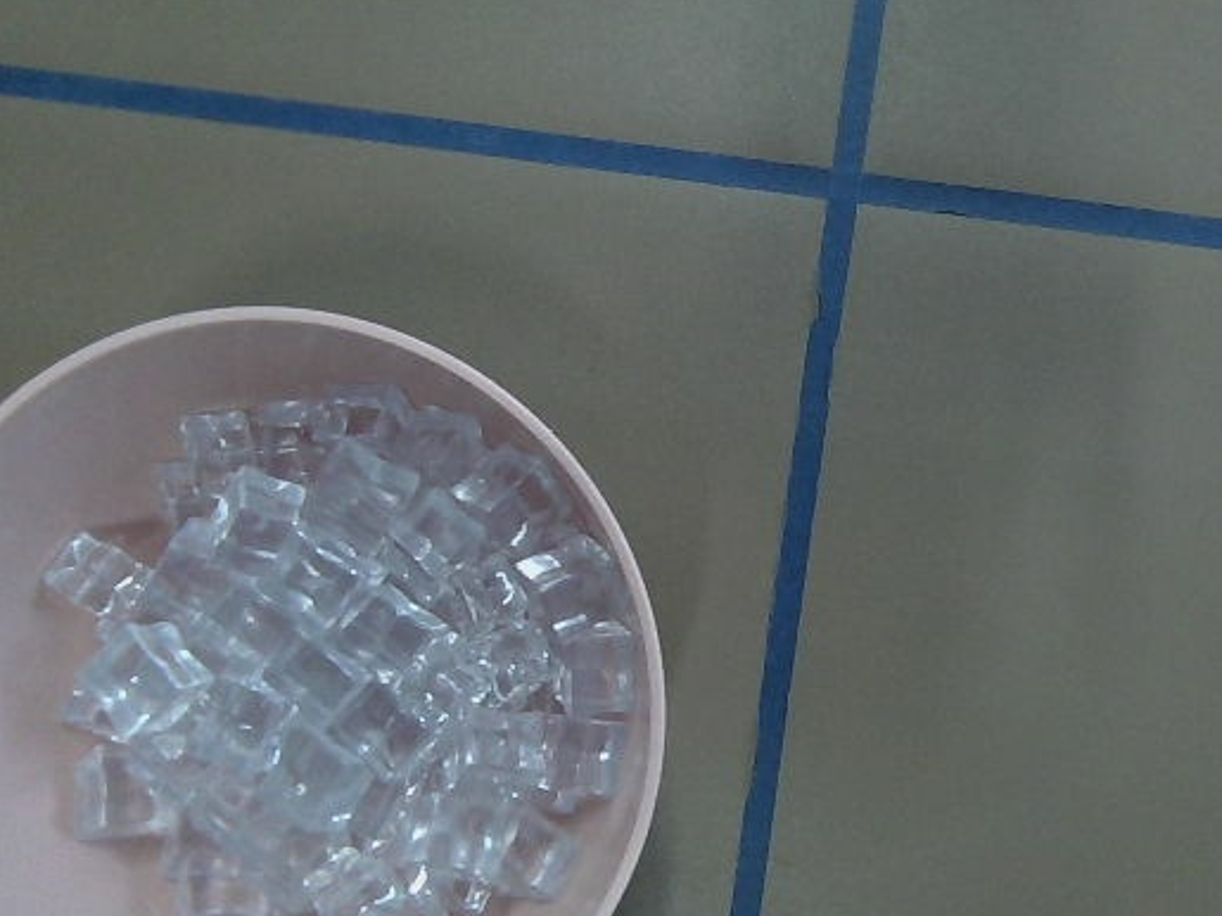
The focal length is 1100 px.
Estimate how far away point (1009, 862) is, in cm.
36.8
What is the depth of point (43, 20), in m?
0.368
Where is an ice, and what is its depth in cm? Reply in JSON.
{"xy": [117, 805], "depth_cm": 32.4}
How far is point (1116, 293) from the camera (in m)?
0.365
